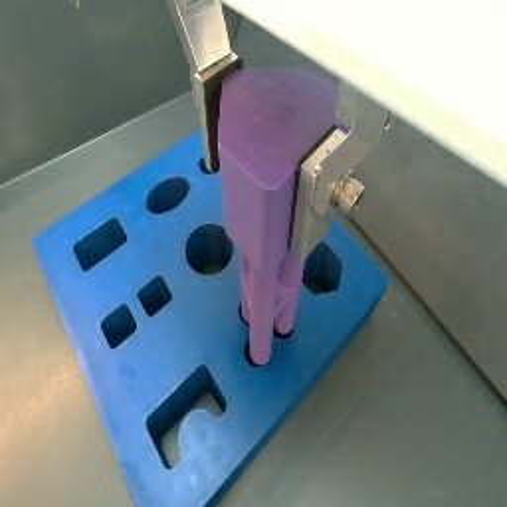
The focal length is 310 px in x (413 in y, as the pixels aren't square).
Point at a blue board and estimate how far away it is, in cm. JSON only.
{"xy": [121, 288], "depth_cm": 25.6}
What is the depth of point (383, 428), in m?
0.258
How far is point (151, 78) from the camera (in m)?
0.423
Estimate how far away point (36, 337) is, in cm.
28.8
